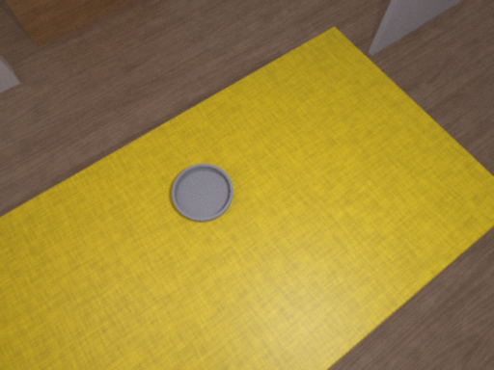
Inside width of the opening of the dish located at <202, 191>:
4.1 inches
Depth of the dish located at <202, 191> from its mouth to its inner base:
0.7 inches
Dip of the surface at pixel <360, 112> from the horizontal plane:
0°
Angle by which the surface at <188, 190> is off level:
0°
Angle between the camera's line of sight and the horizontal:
67°
